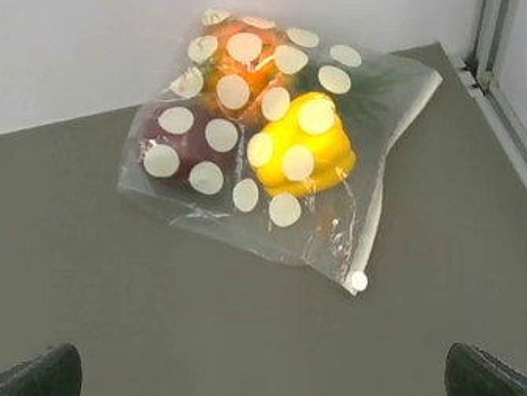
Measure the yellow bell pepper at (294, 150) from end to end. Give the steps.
True size ≈ 8.4 cm
Edges: (254, 168), (342, 129)
Apparent size = √((342 - 254)² + (168 - 129)²) = 96 px
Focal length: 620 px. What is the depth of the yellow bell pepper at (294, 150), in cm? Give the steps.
Depth = focal length × true size / apparent size = 620 × 8.4 / 96 = 54.2 cm
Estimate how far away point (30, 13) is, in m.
0.556
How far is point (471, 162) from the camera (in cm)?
56.9
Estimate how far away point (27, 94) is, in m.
0.623
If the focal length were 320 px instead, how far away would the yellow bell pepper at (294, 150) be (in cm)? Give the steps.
Depth = focal length × true size / apparent size = 320 × 8.4 / 96 = 28.0 cm
